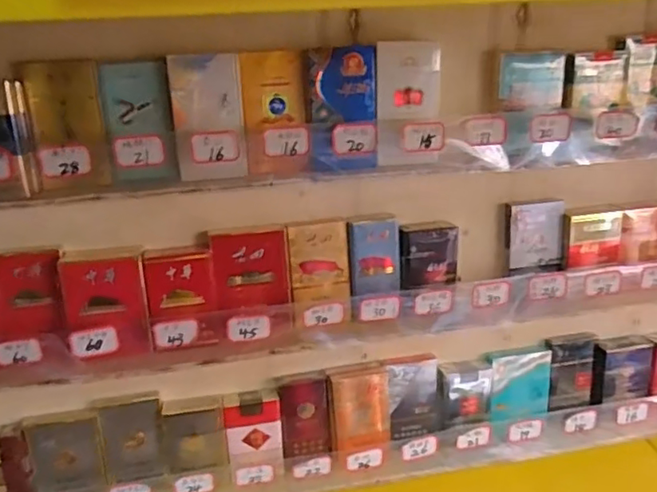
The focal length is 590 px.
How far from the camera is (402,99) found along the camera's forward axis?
1.637 feet

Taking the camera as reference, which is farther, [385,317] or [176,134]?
[385,317]

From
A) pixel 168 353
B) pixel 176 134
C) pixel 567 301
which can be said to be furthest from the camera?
pixel 567 301

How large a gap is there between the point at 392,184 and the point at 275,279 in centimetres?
13.7

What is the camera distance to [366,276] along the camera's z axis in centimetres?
55.7

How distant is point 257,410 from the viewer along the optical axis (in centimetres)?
56.0

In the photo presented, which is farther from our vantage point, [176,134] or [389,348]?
[389,348]

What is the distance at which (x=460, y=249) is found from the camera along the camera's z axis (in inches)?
22.55

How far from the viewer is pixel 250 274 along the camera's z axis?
52.6 cm

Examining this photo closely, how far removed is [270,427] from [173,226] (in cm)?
22.1

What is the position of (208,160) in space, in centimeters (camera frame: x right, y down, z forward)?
(-9.2, -6.6, 45.1)

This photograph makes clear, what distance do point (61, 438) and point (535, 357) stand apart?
48.6 centimetres

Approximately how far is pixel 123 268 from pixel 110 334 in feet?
0.18

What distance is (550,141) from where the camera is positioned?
514 millimetres

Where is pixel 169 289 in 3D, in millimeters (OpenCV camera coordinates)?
(-137, 37, 504)

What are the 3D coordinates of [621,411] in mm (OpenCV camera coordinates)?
(311, 177, 628)

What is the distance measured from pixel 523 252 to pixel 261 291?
0.856 feet

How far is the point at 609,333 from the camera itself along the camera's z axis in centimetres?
64.8

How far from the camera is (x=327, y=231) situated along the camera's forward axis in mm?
535

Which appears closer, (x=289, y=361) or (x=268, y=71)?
(x=268, y=71)

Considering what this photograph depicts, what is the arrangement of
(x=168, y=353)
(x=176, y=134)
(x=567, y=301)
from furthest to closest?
(x=567, y=301) > (x=168, y=353) > (x=176, y=134)

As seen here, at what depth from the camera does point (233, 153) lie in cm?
46.0

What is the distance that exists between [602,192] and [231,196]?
374 millimetres
